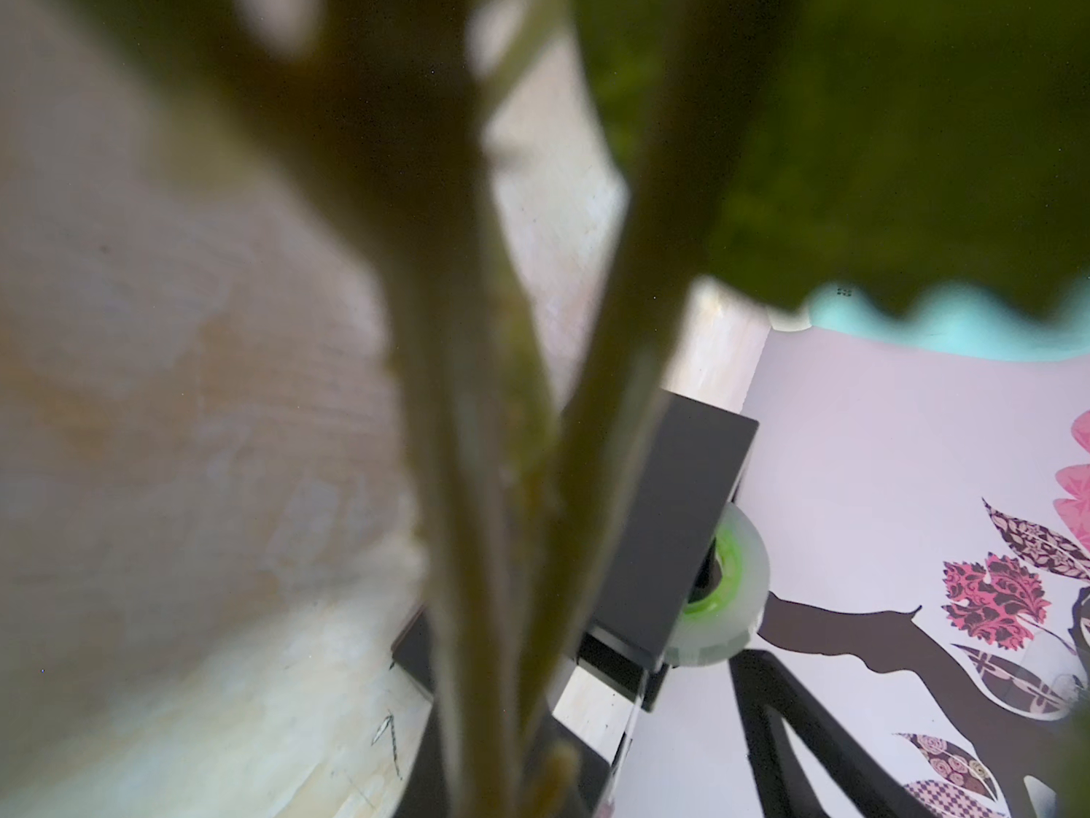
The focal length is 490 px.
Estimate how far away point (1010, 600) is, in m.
0.499
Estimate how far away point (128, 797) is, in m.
0.078
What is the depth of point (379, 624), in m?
0.119
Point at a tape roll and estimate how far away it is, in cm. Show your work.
Location: (716, 627)
Edge pixels: (700, 665), (757, 531)
Size in the image = √((757 - 700)² + (665 - 531)²) = 146 px
Physical size ≈ 4.0 cm
Distance = focal length × physical size / size in the image = 490 × 4.0 / 146 = 13.4 cm
